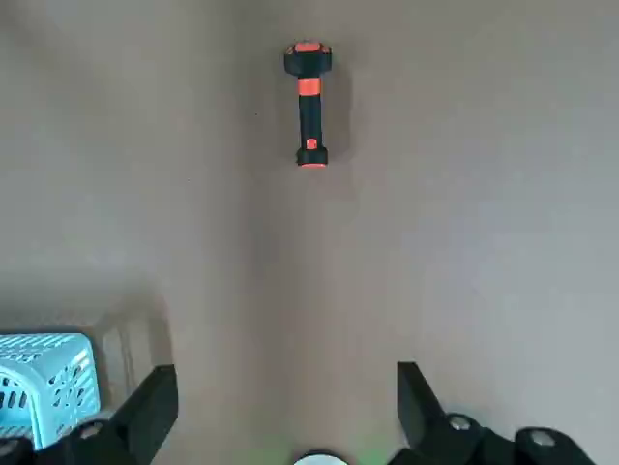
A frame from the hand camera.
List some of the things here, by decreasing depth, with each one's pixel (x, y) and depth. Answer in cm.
1. light blue plastic basket: [48, 385], 55.5 cm
2. black and orange flashlight: [306, 61], 51.3 cm

